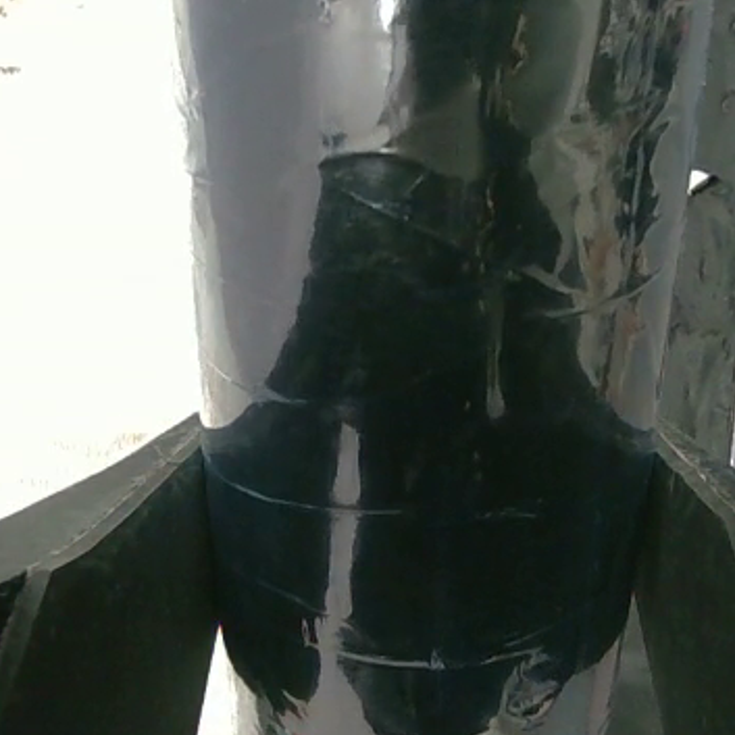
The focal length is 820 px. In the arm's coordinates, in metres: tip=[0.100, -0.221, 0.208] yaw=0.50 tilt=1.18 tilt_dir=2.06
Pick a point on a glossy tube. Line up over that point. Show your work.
Glossy tube: pixel (438, 234)
Going straight down, the gripper lands at: (432, 422)
Offset right in the picture ~ 0.001 m
Offset up in the picture ~ 0.005 m
Picture right, in the arm's axes = (cos(yaw), sin(yaw)) = (cos(0.50), sin(0.50)) = (0.878, 0.479)
Picture up, in the arm's axes = (-sin(yaw), cos(yaw)) = (-0.479, 0.878)
Move = offset right * picture right + offset up * picture up = 0.001 * (0.878, 0.479) + 0.005 * (-0.479, 0.878) = (-0.002, 0.005) m
New position = tip + move = (0.100, -0.221) + (-0.002, 0.005) = (0.098, -0.216) m
Distance to move = sqrt((-0.002)**2 + 0.005**2) = 0.005 m
Lined up to begin with (within 0.02 m)? 0.005 < 0.02, so yes
